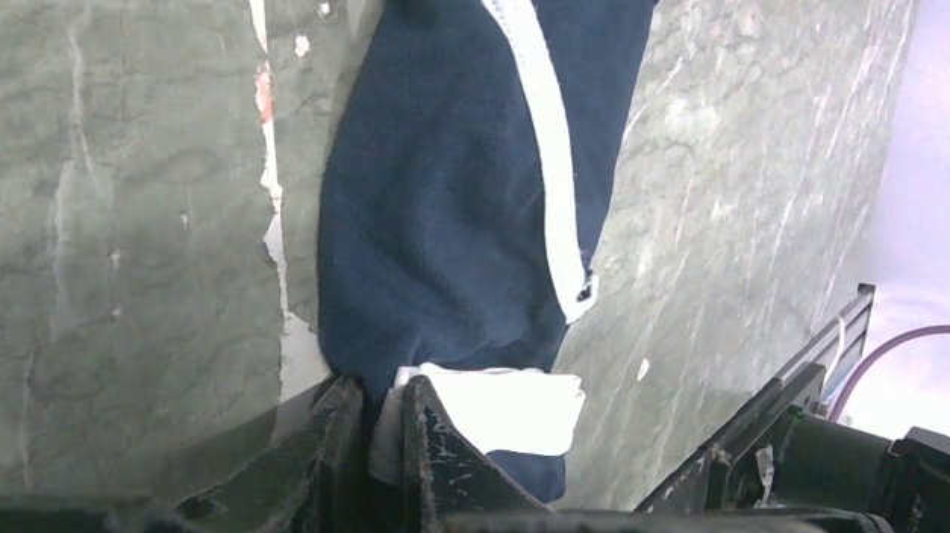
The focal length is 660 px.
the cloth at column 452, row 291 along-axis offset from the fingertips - 2 centimeters.
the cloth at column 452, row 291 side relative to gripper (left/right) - Right.
